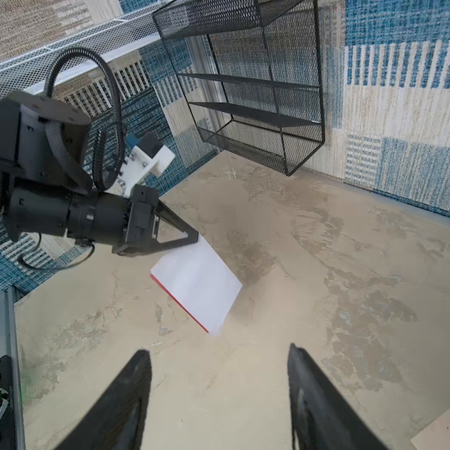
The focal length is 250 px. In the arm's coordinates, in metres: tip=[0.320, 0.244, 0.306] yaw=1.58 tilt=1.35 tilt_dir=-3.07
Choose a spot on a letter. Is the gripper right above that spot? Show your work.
Letter: pixel (195, 287)
Spot straight below the gripper: below the image
Error right in the image ≈ -0.077 m
Error up in the image ≈ 0.167 m
Image right, in the arm's axes = (cos(yaw), sin(yaw)) = (cos(1.58), sin(1.58)) = (-0.009, 1.000)
Image up, in the arm's axes = (-sin(yaw), cos(yaw)) = (-1.000, -0.009)
Move = error right * image right + error up * image up = -0.077 * (-0.009, 1.000) + 0.167 * (-1.000, -0.009) = (-0.166, -0.079) m
New position = tip + move = (0.320, 0.244) + (-0.166, -0.079) = (0.154, 0.165) m
Length of the move = sqrt((-0.166)^2 + (-0.079)^2) = 0.184 m
Lined up (within 0.02 m)? 0.184 >= 0.02, so no
